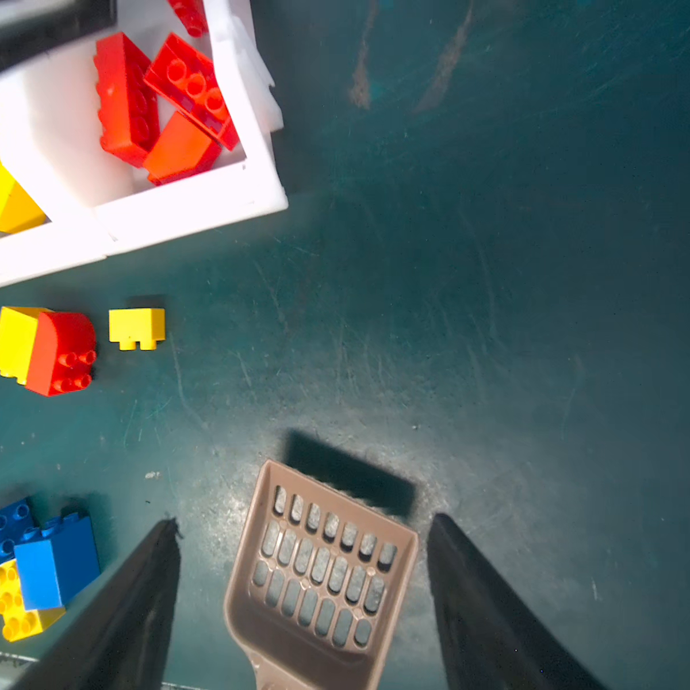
Would the centre of the photo get closer to the yellow lego at column 133, row 324 if the yellow lego at column 133, row 324 were nudged slightly rightward?
[A] yes
[B] no
A
To widen the gap between the yellow brick at column 18, row 322 and the red lego at column 129, row 102 by moving only the red lego at column 129, row 102, should it be shoved left or right in the image?
[A] right
[B] left
A
Viewing this image upside down (turned, not mirrored), which side of the yellow brick at column 18, row 322 is the red lego at column 129, row 102 on, right or left?
[A] left
[B] right
A
To push the yellow lego at column 133, row 324 off the farther of the photo's left and right edges, which side of it do I poke, left or right?
[A] left
[B] right
A
Scanning the photo bottom row first and moving up, which gets encountered later, the red lego at column 129, row 102 or the yellow lego at column 133, row 324?
[A] the yellow lego
[B] the red lego
B
